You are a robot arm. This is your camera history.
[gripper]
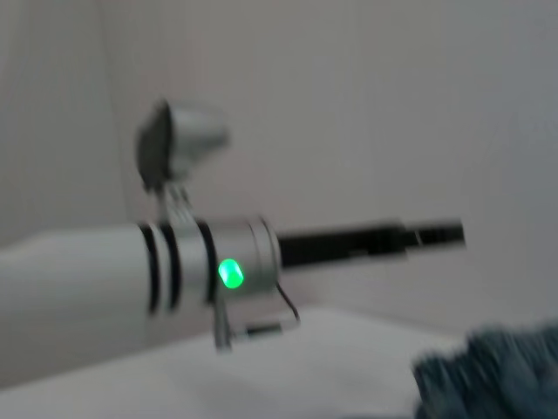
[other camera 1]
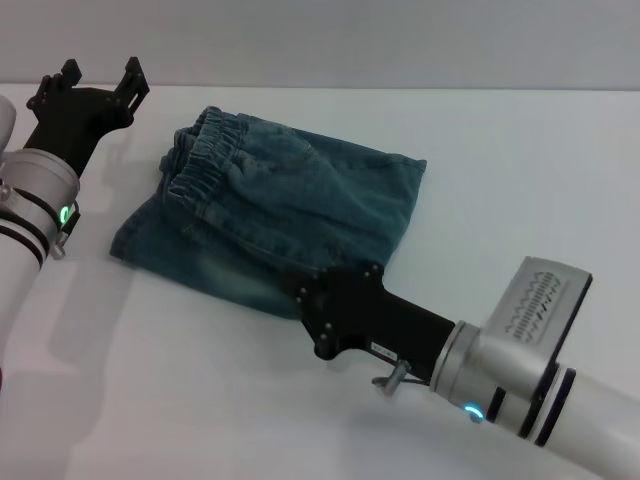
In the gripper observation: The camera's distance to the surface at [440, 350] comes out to 56.8 cm.
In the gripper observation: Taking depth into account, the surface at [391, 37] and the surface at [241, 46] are 32.6 cm apart.
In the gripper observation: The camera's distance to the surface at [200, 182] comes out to 110.1 cm.
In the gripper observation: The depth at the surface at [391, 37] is 60.7 cm.
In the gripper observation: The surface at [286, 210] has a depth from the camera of 84.9 cm.
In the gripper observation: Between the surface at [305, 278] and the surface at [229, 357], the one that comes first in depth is the surface at [229, 357].
